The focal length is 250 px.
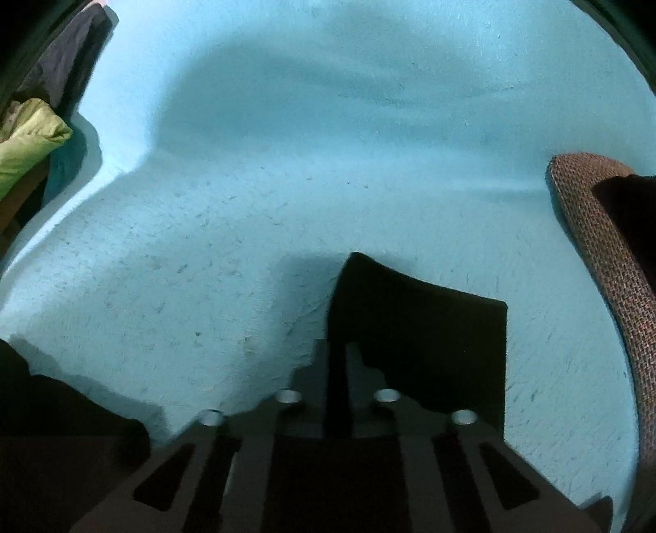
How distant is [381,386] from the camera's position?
3.66 inches

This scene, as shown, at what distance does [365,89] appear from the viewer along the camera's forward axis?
0.852 feet

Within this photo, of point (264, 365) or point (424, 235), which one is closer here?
point (264, 365)

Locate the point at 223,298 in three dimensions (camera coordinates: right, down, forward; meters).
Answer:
(-0.072, 0.011, 0.157)

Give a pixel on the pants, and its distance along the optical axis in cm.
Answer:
(422, 328), 14.8 cm

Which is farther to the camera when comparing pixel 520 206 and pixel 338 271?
pixel 520 206

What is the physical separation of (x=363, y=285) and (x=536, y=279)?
165 millimetres

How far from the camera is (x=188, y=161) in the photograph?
0.970 feet

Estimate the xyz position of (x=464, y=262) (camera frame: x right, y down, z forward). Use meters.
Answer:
(0.105, -0.016, 0.183)

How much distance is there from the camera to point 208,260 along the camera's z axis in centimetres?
17.7

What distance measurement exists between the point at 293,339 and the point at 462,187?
25.4 cm

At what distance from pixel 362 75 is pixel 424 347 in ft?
1.068

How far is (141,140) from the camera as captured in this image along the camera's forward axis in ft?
1.041

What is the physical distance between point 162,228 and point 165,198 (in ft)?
0.206

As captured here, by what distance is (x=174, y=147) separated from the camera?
12.65 inches

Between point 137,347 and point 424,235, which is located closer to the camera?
point 137,347

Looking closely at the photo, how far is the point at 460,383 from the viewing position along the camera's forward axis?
0.125 metres

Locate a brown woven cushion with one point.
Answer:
[603,254]

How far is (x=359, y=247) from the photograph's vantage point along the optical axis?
18.9cm
